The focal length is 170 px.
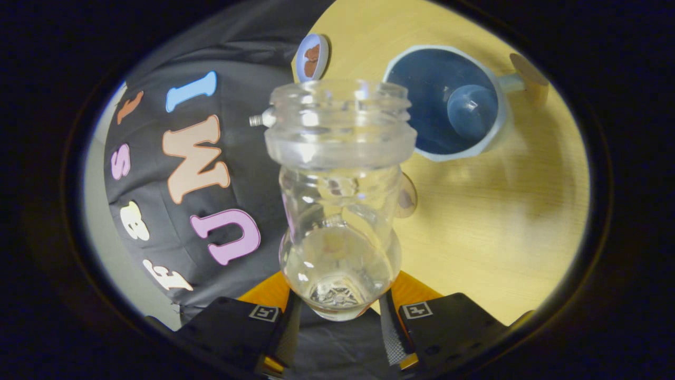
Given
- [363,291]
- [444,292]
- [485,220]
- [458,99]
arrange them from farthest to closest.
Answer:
[444,292], [485,220], [458,99], [363,291]

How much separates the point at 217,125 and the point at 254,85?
256mm

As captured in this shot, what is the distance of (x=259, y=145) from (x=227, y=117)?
0.711ft

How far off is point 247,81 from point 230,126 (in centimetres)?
25.8

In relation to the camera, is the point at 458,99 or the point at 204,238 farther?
the point at 204,238

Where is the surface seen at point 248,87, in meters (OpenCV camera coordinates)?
(-0.408, -0.542, 0.518)

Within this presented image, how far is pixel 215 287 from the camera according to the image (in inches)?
23.66

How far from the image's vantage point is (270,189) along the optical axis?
2.207 ft

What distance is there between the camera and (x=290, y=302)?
80 millimetres

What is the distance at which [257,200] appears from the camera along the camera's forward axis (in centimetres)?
65.8

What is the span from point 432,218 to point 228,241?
77.9 centimetres

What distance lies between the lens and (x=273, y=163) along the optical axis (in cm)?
65.8

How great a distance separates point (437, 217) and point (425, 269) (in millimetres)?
129

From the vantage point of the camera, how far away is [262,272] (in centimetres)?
71.2

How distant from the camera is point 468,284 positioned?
172 millimetres

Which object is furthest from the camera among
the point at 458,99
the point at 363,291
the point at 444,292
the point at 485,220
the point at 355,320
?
the point at 355,320

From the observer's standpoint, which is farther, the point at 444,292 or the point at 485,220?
the point at 444,292

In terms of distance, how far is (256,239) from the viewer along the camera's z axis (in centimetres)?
68.1

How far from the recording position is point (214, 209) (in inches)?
23.01

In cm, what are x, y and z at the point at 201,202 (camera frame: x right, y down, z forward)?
(-59.7, 2.7, 55.2)

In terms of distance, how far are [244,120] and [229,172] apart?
0.259 metres

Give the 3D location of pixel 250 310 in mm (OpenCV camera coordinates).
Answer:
(-47, 67, 60)

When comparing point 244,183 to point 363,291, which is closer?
point 363,291
